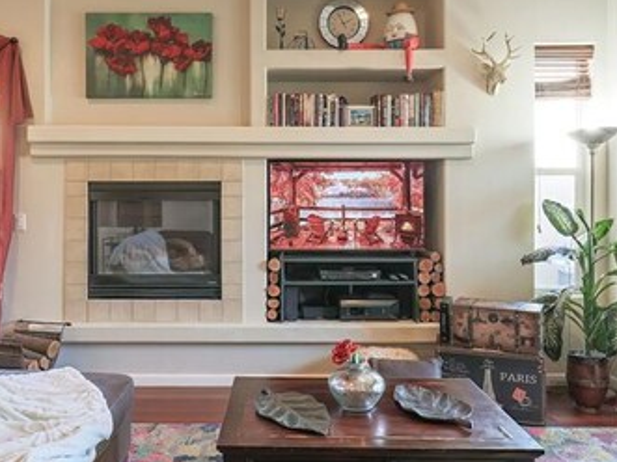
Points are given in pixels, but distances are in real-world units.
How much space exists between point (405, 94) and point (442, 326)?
5.50 feet

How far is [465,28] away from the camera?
12.9 ft

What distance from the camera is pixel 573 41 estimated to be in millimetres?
3987

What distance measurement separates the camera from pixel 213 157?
3820mm

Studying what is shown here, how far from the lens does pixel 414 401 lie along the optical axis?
7.35 feet

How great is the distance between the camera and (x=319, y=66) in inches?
152

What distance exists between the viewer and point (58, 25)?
376cm

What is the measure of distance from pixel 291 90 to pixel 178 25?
0.91 metres

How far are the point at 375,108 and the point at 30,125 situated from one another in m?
2.33

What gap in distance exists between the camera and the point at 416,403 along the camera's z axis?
2.22 metres

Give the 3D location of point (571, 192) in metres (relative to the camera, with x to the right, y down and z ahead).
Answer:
(1.81, -0.27, 4.17)

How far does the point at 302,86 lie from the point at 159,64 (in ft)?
3.40

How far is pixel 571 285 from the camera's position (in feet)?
13.6

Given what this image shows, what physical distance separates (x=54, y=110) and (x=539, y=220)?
3.40 m

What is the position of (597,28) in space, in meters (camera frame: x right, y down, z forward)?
(1.91, -1.36, 3.99)

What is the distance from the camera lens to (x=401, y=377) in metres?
2.69

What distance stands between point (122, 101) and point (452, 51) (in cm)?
226

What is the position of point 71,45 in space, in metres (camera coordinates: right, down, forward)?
(-1.62, -1.27, 3.78)
